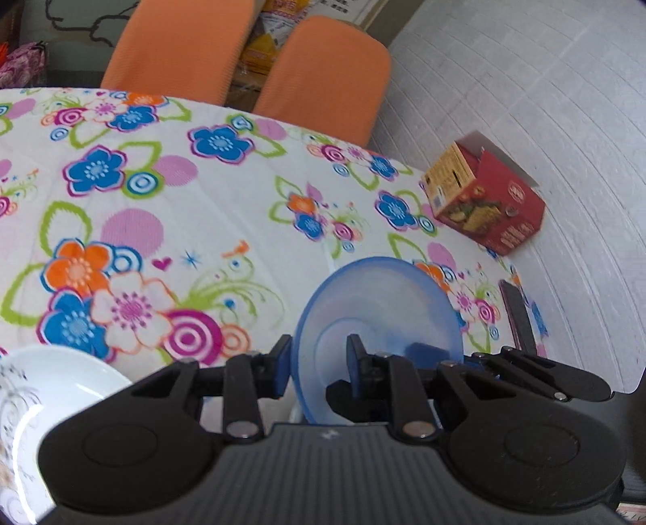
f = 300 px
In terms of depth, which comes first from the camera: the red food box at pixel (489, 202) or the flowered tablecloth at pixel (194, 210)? flowered tablecloth
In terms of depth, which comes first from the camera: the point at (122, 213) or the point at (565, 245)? point at (122, 213)
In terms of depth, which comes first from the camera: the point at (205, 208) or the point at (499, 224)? point at (205, 208)
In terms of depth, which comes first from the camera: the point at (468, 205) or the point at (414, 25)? point at (468, 205)
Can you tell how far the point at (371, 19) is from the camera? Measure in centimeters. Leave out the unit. 97.6
